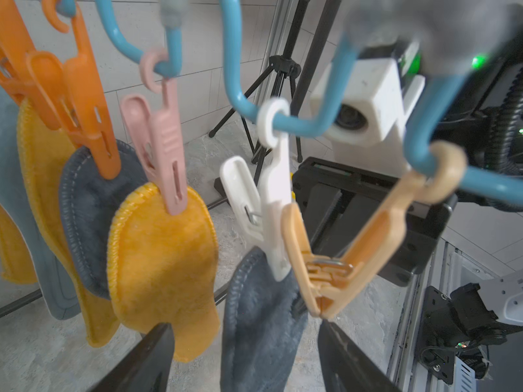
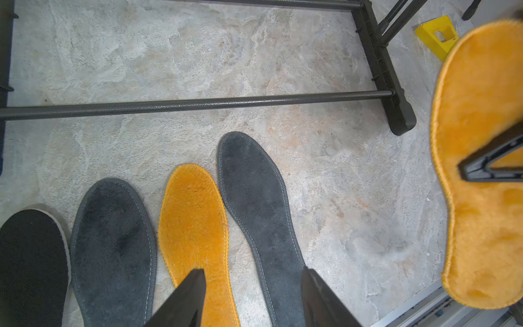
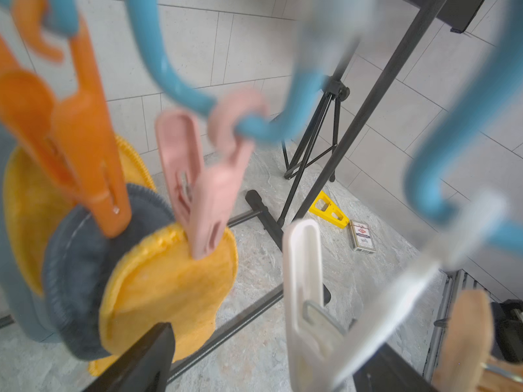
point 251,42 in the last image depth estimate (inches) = 20.4
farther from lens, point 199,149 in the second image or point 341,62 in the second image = point 341,62 in the second image
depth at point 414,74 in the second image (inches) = 14.8
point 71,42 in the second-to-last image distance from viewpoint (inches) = 9.6
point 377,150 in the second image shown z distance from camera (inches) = 12.2
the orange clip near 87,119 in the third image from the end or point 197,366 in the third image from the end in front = orange clip near 87,119 in the third image from the end
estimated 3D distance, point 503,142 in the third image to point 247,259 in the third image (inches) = 25.8
